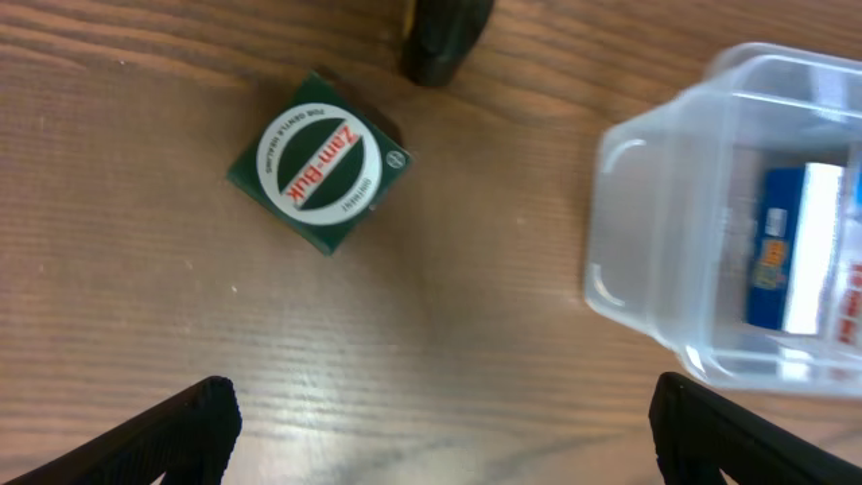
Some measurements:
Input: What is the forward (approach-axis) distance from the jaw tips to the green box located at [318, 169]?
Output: About 12.7 cm
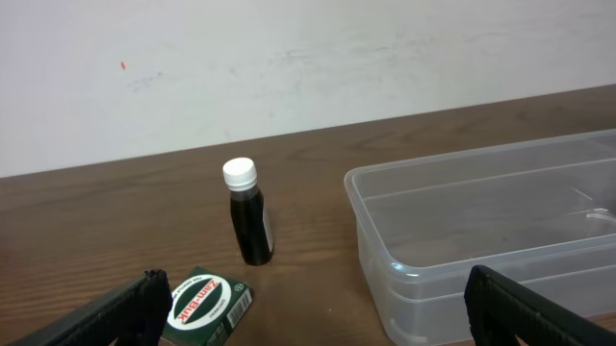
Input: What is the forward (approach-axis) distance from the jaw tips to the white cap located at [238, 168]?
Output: About 19.9 cm
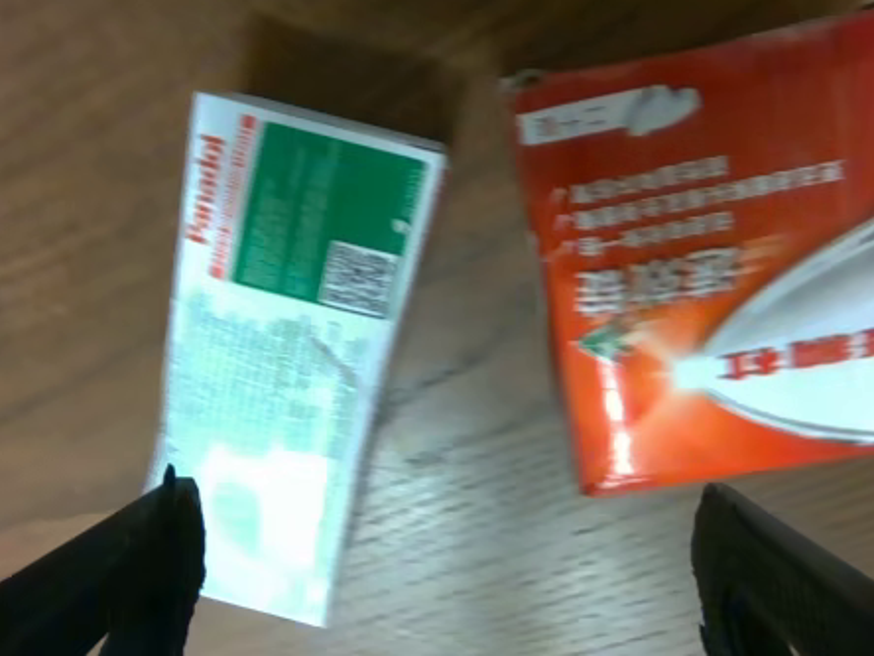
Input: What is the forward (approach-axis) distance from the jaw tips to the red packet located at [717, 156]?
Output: About 4.0 cm
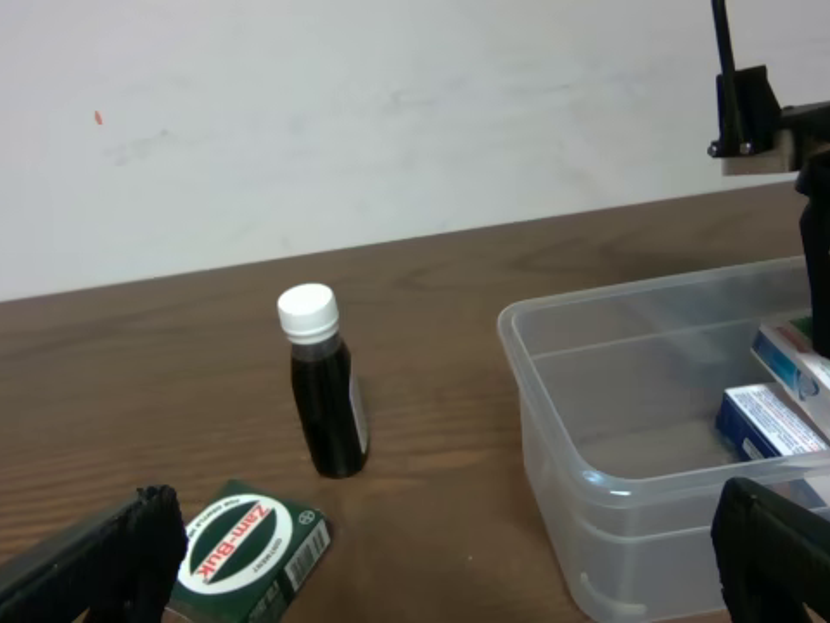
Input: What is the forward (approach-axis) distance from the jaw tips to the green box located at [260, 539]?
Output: About 12.2 cm
